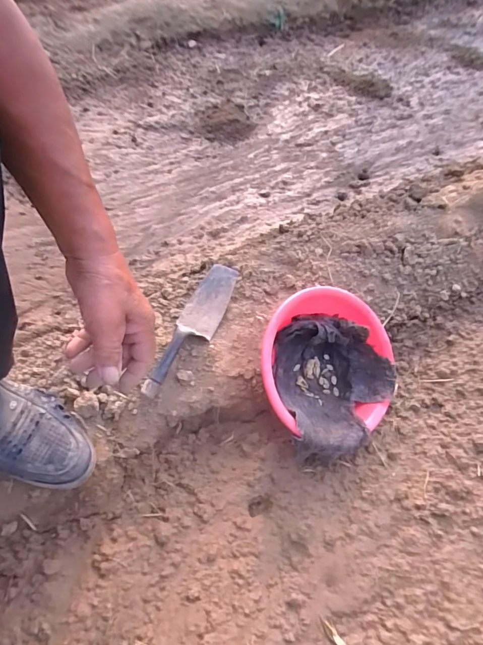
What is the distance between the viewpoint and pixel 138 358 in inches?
17.04

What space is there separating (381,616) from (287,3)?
6.179 feet

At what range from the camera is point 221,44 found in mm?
1351

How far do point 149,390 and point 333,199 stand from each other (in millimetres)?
673

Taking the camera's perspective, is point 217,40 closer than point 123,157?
No

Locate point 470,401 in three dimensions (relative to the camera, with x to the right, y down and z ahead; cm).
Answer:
(42.0, 14.6, 73.0)

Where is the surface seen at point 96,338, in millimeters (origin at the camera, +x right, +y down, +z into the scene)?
(-141, 16, 386)

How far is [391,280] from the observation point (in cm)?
79.6

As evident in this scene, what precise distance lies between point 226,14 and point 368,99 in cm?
58.4

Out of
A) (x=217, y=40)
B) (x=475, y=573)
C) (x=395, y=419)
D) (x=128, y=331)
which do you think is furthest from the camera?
(x=217, y=40)

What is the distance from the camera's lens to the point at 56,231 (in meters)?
0.39

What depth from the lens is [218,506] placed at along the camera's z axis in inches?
24.28

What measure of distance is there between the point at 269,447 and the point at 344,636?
10.44 inches

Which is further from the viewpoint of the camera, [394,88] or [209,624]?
[394,88]

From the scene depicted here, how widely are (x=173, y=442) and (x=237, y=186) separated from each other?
637 mm

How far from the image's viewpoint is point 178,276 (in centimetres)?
77.6

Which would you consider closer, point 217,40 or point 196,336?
point 196,336

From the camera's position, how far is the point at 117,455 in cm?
59.9

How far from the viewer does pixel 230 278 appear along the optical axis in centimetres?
71.0

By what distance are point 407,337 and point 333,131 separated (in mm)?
699

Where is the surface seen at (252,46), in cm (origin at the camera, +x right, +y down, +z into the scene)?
(4.0, -97.3, 140.3)

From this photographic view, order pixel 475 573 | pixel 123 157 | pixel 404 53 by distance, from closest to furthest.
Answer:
pixel 475 573 < pixel 123 157 < pixel 404 53

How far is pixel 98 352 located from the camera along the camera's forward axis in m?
0.39
